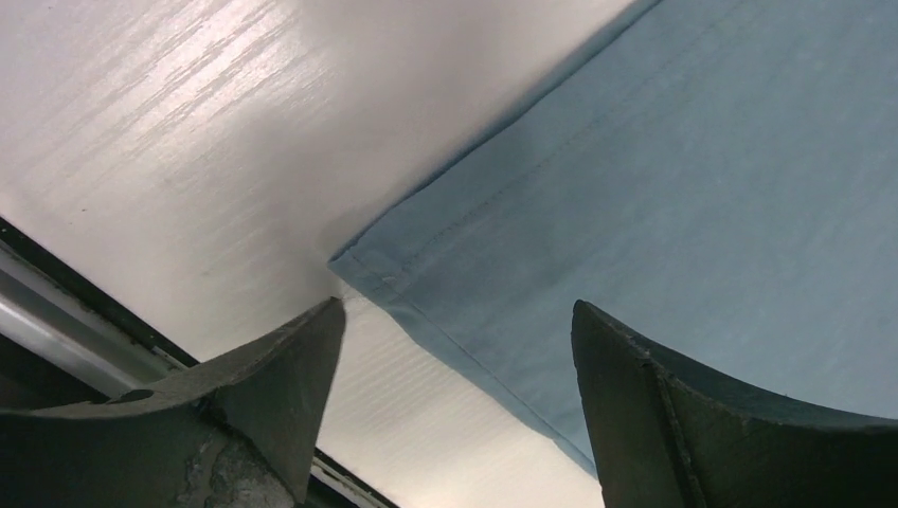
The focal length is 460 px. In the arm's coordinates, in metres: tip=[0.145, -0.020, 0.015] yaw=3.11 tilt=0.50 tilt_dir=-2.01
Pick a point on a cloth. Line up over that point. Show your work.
Cloth: at (678, 198)
Going straight down, the gripper lands at: (447, 297)
Gap right in the image ~ 0.082 m
Gap up in the image ~ 0.032 m
Image right, in the arm's axes = (cos(yaw), sin(yaw)) = (cos(3.11), sin(3.11)) = (-1.000, 0.032)
Image up, in the arm's axes = (-sin(yaw), cos(yaw)) = (-0.032, -1.000)
Move = gap right * image right + gap up * image up = 0.082 * (-1.000, 0.032) + 0.032 * (-0.032, -1.000) = (-0.083, -0.029) m
Goal = tip + move = (0.145, -0.020) + (-0.083, -0.029) = (0.062, -0.049) m
Distance to move = sqrt((-0.083)**2 + (-0.029)**2) = 0.088 m
Lined up already (within 0.02 m)? 0.088 >= 0.02, so no
